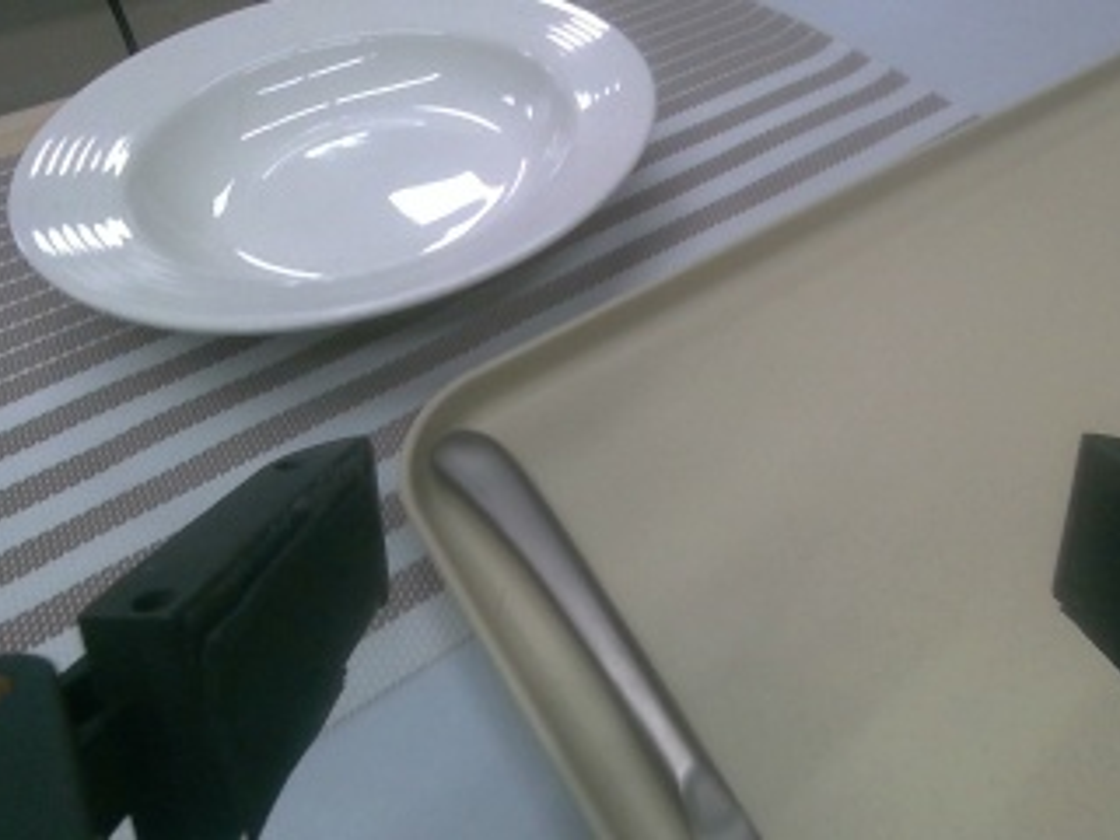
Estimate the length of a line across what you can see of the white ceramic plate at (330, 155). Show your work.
Physical size ≈ 20.2 cm
Edges: (19, 166), (631, 166)
Size in pixels = 631 − 19 = 612 px
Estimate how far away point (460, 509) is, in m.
0.196
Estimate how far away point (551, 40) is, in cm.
29.7
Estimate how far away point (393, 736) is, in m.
0.165
